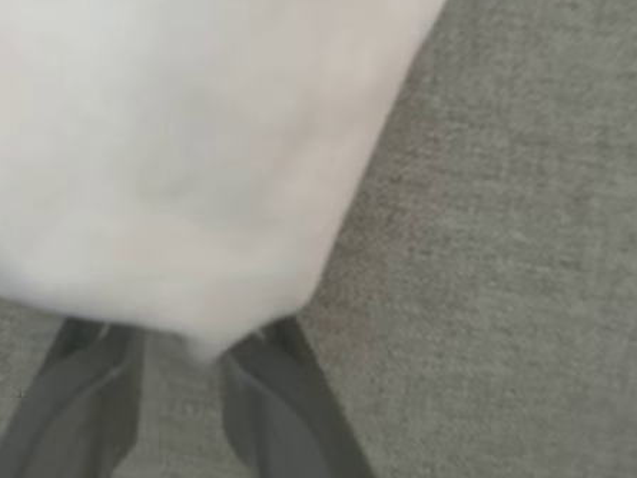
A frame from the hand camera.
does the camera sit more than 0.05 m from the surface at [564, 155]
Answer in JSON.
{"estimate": true}

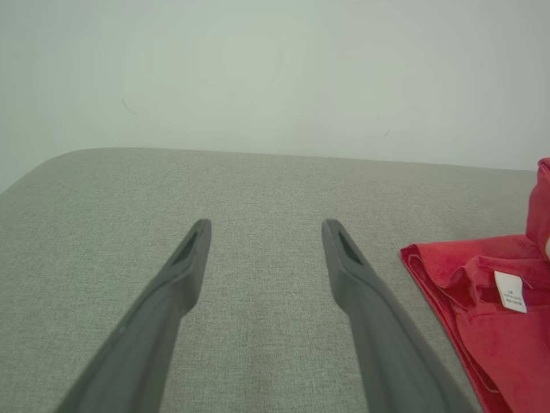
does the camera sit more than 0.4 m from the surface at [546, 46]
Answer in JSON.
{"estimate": true}

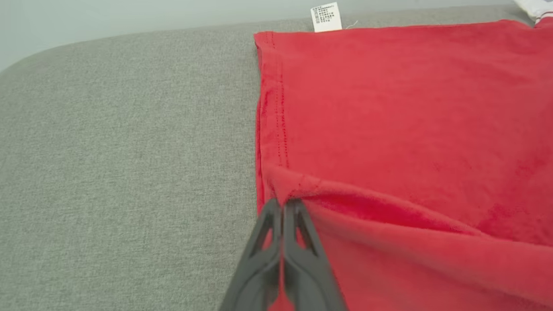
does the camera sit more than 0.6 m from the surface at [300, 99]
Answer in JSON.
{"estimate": false}

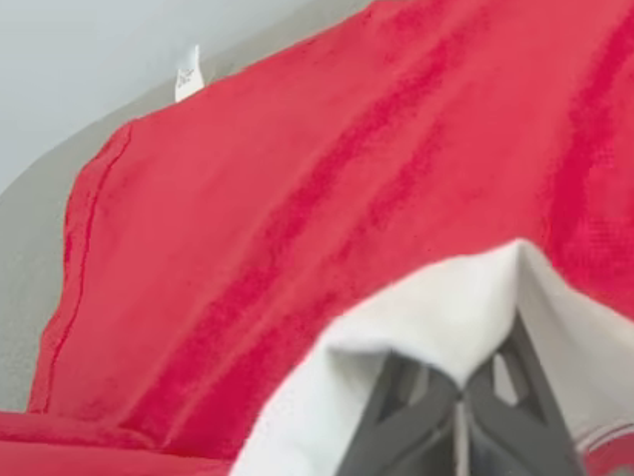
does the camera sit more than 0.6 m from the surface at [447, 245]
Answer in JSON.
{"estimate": false}

